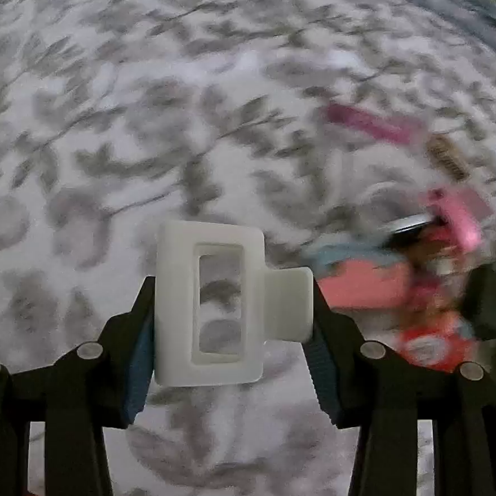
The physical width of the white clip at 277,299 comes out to 4.6 cm.
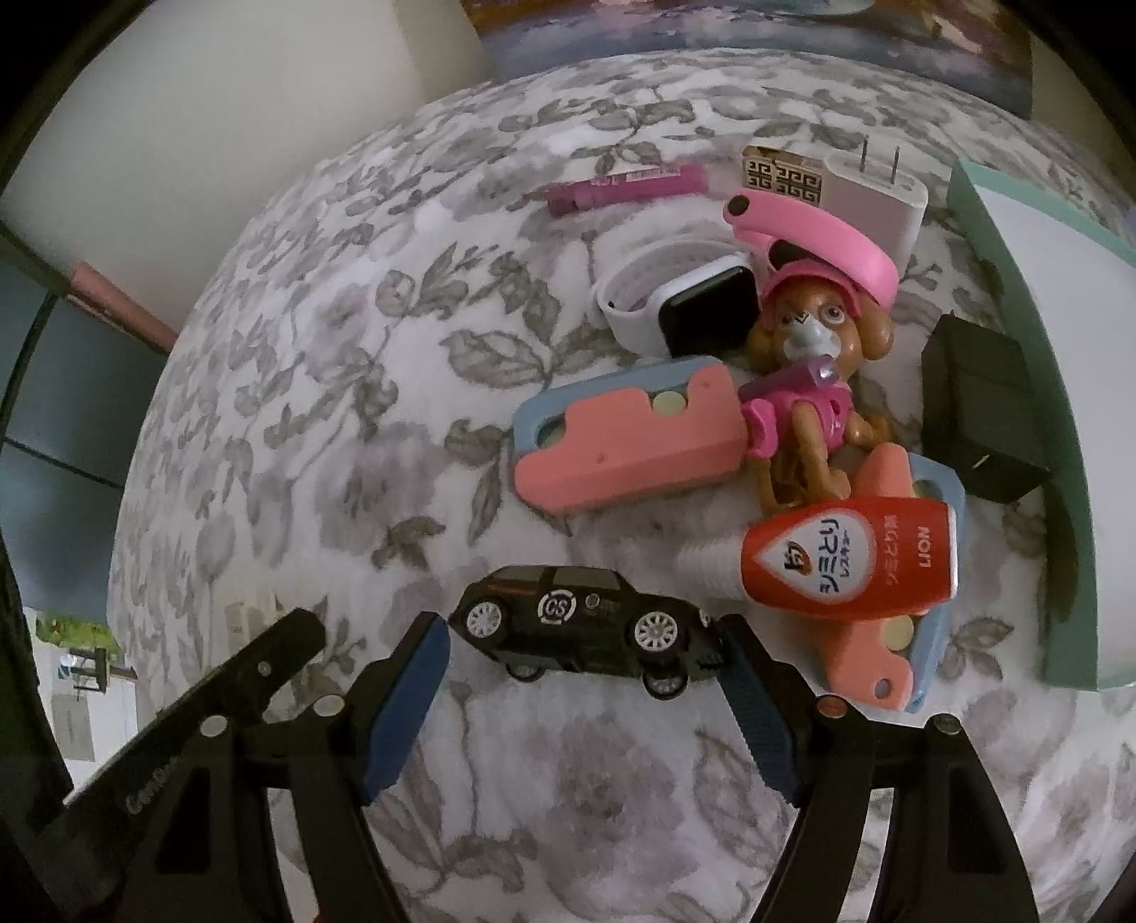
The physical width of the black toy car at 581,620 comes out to 2.7 cm.
